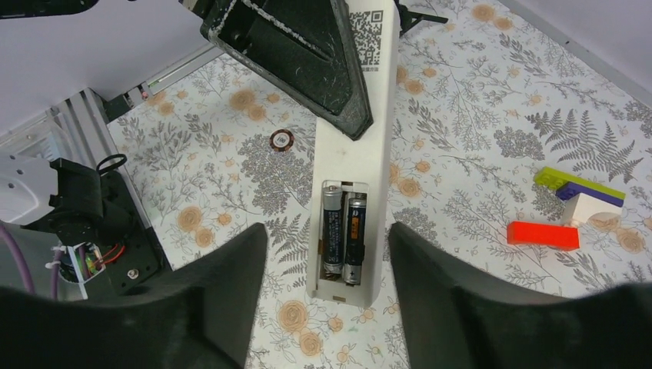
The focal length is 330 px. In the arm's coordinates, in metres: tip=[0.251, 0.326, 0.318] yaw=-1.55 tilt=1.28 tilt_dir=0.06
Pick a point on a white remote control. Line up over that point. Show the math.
White remote control: pixel (361, 154)
Spot straight below the gripper: (330, 236)
Gap right in the picture ≈ 0.017 m
Gap up in the picture ≈ 0.035 m
Picture right, in the arm's axes = (cos(yaw), sin(yaw)) = (cos(-1.55), sin(-1.55)) = (0.021, -1.000)
Picture up, in the arm's axes = (-sin(yaw), cos(yaw)) = (1.000, 0.021)
Move = gap right * picture right + gap up * picture up = 0.017 * (0.021, -1.000) + 0.035 * (1.000, 0.021) = (0.035, -0.016) m
New position = tip + move = (0.251, 0.326) + (0.035, -0.016) = (0.286, 0.310) m
Distance to move = sqrt(0.035^2 + (-0.016)^2) = 0.038 m
Already lined up (within 0.02 m)? 0.038 >= 0.02, so no
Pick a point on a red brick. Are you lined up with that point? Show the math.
Red brick: pixel (543, 235)
Spot straight below the gripper: (330, 236)
Gap right in the picture ≈ 0.231 m
Gap up in the picture ≈ 0.066 m
Picture right, in the arm's axes = (cos(yaw), sin(yaw)) = (cos(-1.55), sin(-1.55)) = (0.021, -1.000)
Picture up, in the arm's axes = (-sin(yaw), cos(yaw)) = (1.000, 0.021)
Move = gap right * picture right + gap up * picture up = 0.231 * (0.021, -1.000) + 0.066 * (1.000, 0.021) = (0.071, -0.230) m
New position = tip + move = (0.251, 0.326) + (0.071, -0.230) = (0.322, 0.096) m
Distance to move = sqrt(0.071^2 + (-0.230)^2) = 0.241 m
Lined up (within 0.02 m)? 0.241 >= 0.02, so no
